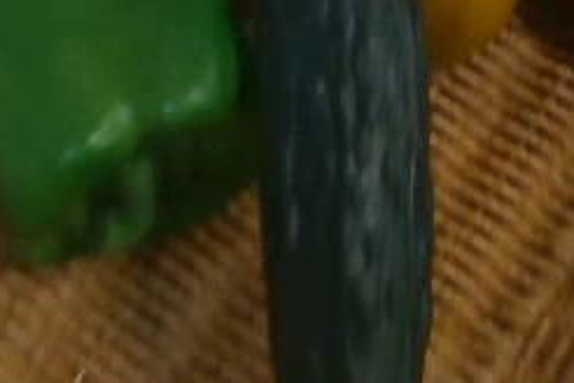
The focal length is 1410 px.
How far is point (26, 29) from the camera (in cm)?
28.5
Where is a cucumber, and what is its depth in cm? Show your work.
Location: (339, 17)
Endpoints: (262, 219), (430, 204)
Apparent span = sqrt((430 - 262)^2 + (219 - 204)^2) = 169 px
Physical span: about 3.1 cm
Distance = focal length * physical span / apparent span = 1410 * 3.1 / 169 = 25.9 cm
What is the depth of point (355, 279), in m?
0.249
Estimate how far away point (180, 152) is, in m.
0.291
